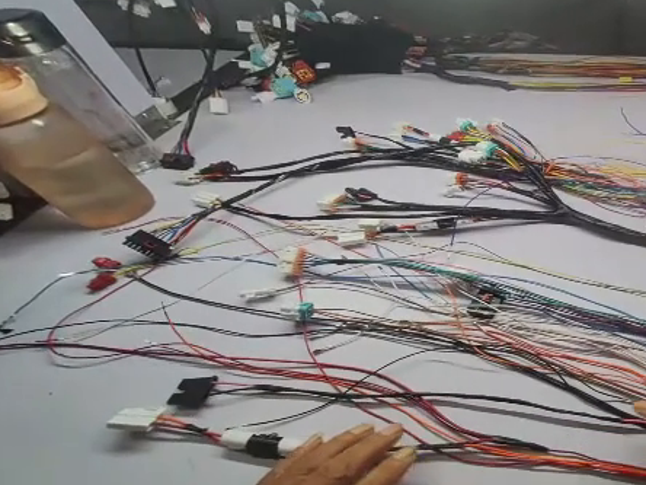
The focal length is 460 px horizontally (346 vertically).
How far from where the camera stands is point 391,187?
0.521 m

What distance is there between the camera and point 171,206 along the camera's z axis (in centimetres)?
60.0

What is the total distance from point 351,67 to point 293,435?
74.7 cm

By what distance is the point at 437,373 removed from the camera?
0.322m

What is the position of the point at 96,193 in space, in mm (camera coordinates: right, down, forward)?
(-203, -61, 575)

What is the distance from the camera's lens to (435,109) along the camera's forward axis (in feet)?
2.126

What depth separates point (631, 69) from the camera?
0.642m

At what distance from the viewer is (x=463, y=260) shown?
39.8cm

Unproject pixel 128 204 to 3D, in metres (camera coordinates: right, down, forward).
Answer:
(-0.183, -0.050, 0.596)

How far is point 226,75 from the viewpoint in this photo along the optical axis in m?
0.906

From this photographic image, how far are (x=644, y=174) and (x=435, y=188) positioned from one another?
0.765 ft

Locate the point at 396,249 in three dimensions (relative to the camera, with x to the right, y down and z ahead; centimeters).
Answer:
(7.1, 0.8, 44.6)

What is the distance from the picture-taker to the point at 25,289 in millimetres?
535

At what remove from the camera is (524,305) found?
0.337 m
